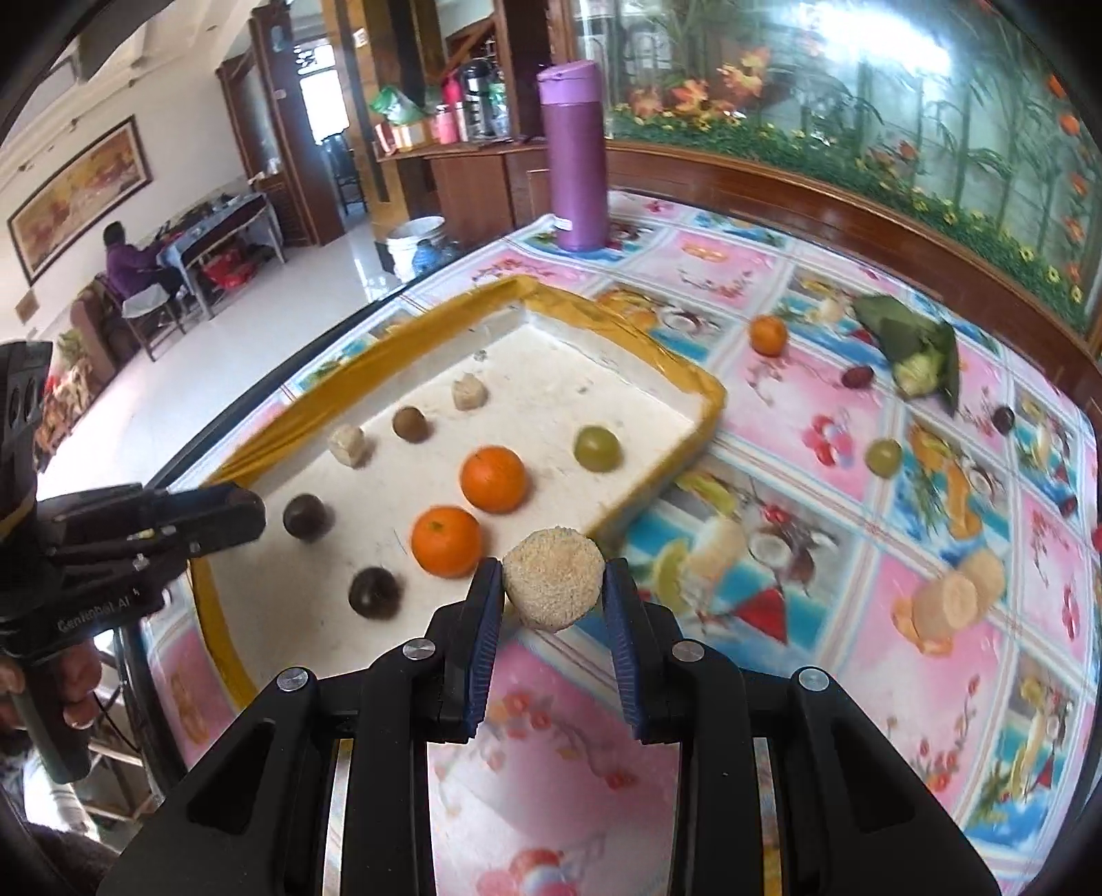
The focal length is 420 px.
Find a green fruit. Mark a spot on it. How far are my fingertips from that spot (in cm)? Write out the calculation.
Where the fingertips would meet: pixel (550, 577), depth ≈ 12.9 cm
Green fruit: pixel (598, 452), depth ≈ 22.4 cm
Forward = object depth − fingertip depth = 22.4 − 12.9 = 9.5 cm
Right of the fingertips ≈ 2.6 cm
Down from the fingertips ≈ -4.1 cm
Straight-line distance = √(forward² + right² + down²) = √(9.5² + 2.6² + (-4.1)²) = 10.7 cm
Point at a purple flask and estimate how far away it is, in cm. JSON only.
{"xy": [572, 104], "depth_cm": 30.3}
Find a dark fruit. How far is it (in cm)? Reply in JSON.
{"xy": [372, 592], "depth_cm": 18.0}
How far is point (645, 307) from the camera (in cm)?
34.3
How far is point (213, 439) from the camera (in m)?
0.294
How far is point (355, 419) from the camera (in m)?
0.272
